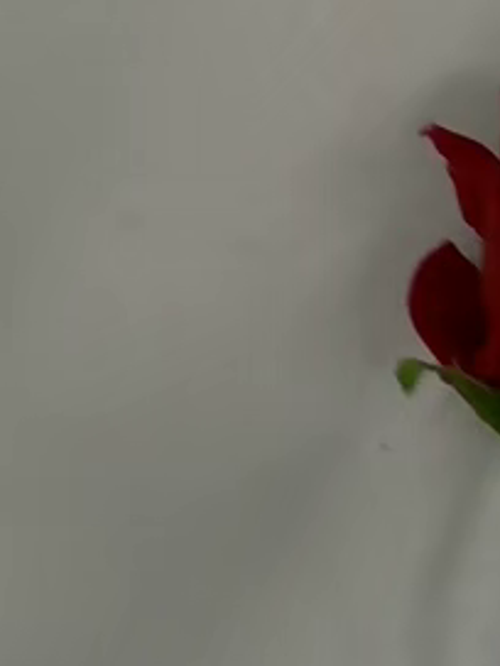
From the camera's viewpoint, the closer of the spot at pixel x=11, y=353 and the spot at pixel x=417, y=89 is the spot at pixel x=417, y=89.
